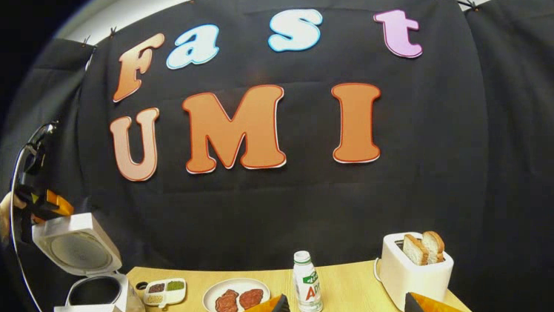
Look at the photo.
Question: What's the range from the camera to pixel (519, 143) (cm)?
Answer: It's about 51.3cm away.

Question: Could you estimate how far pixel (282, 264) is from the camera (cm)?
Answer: Estimated at 78.2cm.

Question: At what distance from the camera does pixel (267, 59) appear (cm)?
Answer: The camera is 78.2cm from pixel (267, 59).

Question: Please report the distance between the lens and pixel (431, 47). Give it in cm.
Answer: 75.8cm.

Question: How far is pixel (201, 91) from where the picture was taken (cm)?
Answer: Roughly 79.8cm.

